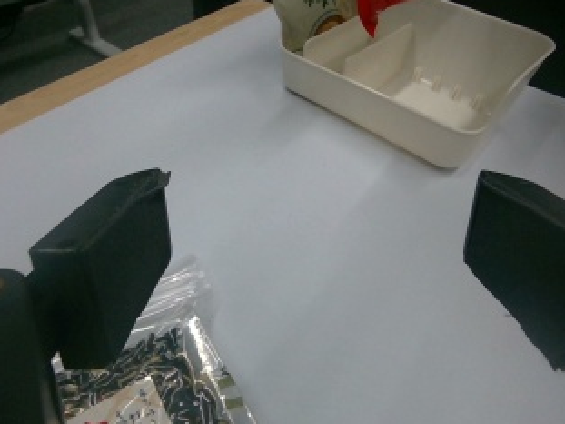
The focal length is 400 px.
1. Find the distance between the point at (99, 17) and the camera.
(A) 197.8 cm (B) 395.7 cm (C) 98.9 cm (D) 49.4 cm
A
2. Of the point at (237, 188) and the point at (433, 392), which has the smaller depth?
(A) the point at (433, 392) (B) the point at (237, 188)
A
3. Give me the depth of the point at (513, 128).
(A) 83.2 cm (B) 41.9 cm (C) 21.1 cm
B
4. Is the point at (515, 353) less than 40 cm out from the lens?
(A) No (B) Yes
B
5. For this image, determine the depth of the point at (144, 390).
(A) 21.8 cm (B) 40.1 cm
A
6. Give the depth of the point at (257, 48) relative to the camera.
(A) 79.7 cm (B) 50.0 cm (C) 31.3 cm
B
